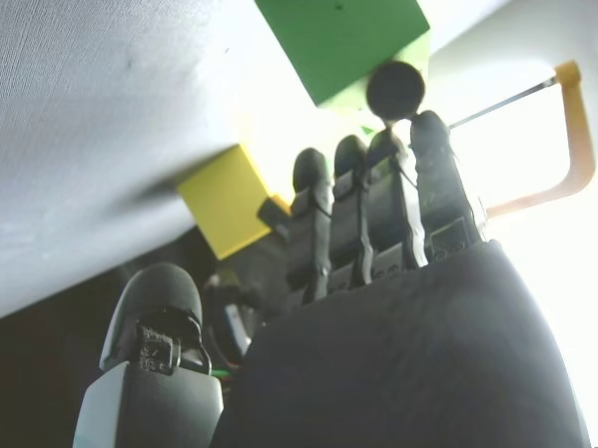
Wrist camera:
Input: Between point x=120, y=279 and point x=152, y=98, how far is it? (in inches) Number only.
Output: 29.8
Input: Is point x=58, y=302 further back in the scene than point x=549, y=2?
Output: yes
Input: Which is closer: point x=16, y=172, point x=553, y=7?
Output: point x=16, y=172
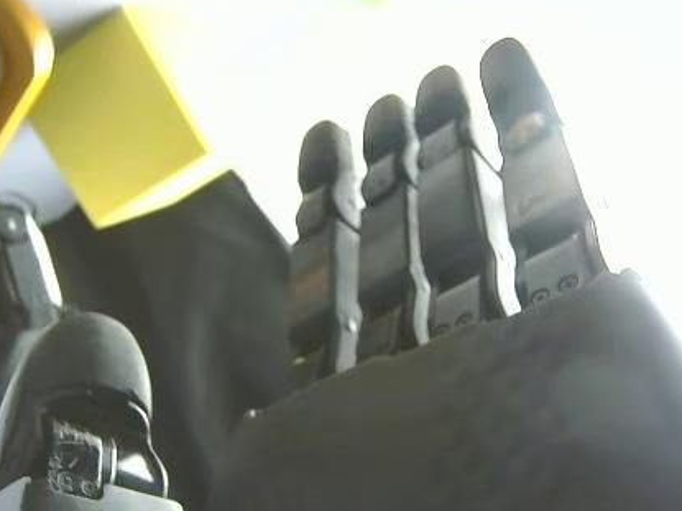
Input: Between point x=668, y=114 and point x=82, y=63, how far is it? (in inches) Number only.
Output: 19.9
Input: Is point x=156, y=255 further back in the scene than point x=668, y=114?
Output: yes
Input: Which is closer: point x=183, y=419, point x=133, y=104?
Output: point x=133, y=104
